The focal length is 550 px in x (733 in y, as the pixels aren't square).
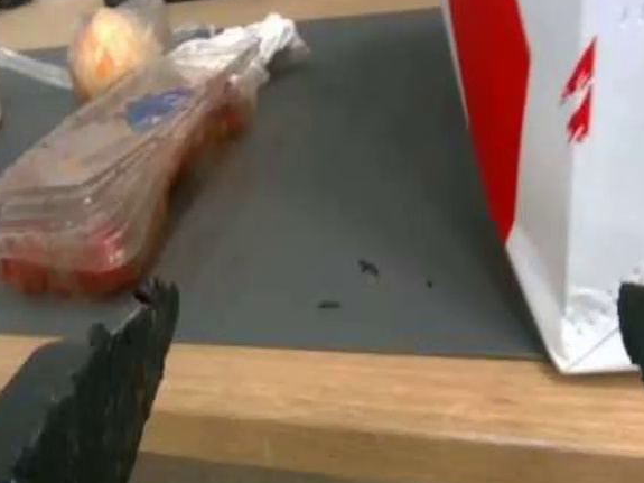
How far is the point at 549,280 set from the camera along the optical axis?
195 mm

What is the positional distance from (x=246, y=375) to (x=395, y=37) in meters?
0.335

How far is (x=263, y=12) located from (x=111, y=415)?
0.581 meters

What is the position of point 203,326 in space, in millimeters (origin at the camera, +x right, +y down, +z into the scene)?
(-56, 31, 264)

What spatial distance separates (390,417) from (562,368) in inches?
2.64

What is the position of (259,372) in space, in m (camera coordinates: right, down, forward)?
(-0.027, 0.043, 0.238)

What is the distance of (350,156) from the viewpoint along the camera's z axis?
1.172 ft

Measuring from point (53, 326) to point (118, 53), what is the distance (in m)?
0.242

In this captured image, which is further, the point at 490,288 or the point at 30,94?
the point at 30,94

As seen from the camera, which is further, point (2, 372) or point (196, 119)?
point (196, 119)

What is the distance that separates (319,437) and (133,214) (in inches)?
5.56

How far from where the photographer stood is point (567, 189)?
17.7 cm

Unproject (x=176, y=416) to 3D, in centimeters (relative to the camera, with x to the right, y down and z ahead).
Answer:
(-6.2, 5.7, 23.4)

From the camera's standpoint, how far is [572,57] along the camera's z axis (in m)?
0.164

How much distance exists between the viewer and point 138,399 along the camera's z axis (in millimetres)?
109

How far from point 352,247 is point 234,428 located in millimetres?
99

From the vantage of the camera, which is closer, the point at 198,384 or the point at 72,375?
the point at 72,375

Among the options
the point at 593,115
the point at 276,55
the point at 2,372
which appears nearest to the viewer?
the point at 593,115

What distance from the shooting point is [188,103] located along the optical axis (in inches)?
14.65

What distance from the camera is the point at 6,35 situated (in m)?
0.780

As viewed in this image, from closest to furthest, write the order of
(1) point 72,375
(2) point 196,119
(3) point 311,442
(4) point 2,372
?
(1) point 72,375
(3) point 311,442
(4) point 2,372
(2) point 196,119

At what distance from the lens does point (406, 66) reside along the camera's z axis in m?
0.446

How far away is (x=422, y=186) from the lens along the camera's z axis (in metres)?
0.318
